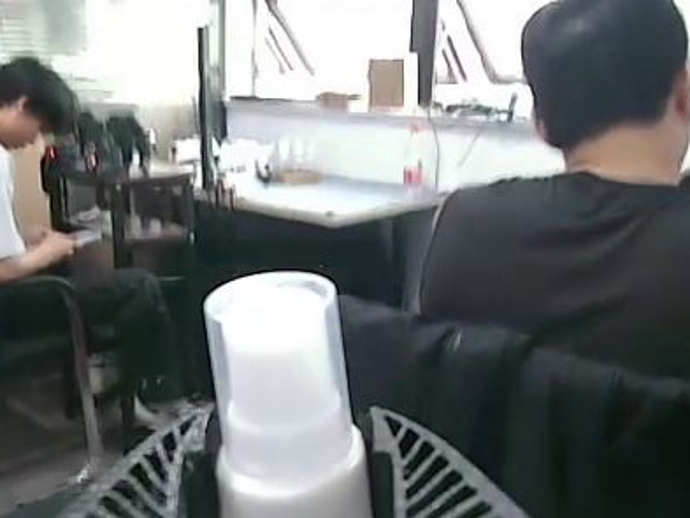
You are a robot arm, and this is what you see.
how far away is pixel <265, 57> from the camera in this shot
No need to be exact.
290 cm
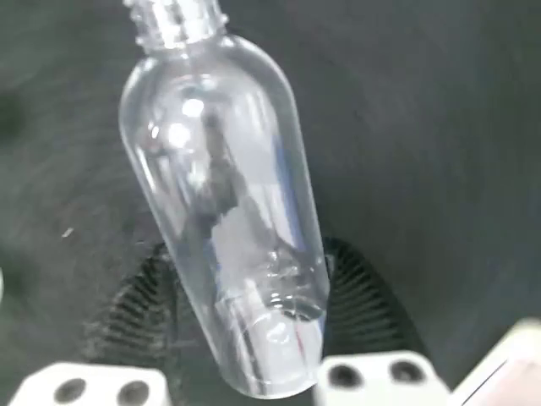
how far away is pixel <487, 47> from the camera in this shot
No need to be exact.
11 cm
